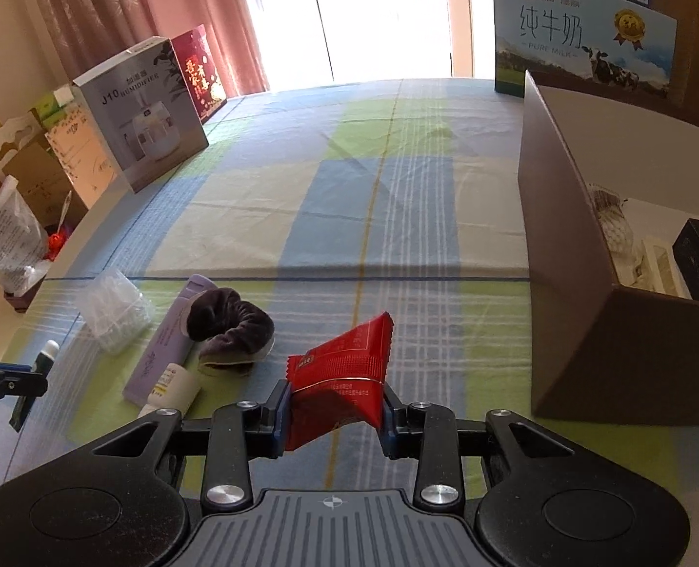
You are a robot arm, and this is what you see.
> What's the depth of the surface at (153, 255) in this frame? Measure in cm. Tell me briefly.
It's about 34.4 cm away.
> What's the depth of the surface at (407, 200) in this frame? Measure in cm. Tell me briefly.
It's about 33.6 cm away.
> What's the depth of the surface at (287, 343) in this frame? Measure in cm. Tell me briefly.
It's about 25.2 cm away.
